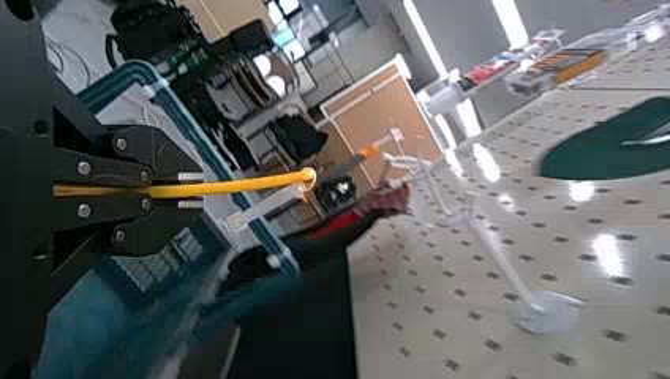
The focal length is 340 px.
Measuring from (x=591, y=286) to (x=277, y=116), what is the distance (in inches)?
122.49

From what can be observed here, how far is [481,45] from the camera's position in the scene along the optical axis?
11.362ft

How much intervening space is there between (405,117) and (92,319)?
3349mm

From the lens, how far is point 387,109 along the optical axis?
3.438 m

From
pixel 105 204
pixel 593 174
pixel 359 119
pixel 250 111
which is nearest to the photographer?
pixel 105 204

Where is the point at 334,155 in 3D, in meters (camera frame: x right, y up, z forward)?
(-0.063, 0.329, 3.491)

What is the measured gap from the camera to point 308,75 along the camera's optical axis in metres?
5.534

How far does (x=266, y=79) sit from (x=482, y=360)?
9.881 ft

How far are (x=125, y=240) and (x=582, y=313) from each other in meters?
0.244

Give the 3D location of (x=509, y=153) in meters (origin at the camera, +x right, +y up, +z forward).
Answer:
(0.214, 0.043, 0.432)

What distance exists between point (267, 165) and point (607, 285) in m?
3.411

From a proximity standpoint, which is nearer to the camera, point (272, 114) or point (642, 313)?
point (642, 313)

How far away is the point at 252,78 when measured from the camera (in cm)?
289.3

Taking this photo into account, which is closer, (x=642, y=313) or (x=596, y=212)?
(x=642, y=313)

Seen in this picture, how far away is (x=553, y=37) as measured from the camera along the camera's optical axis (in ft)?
1.538

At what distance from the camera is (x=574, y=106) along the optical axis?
0.452 meters

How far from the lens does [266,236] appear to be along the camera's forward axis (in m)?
0.269

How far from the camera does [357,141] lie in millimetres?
3483

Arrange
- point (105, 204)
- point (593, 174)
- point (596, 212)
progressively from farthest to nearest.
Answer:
point (593, 174) → point (596, 212) → point (105, 204)

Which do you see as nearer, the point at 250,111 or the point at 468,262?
the point at 468,262

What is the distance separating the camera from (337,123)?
343.4 cm

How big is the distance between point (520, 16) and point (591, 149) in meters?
2.991

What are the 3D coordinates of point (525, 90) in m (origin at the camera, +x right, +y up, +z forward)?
(0.182, 0.096, 0.336)
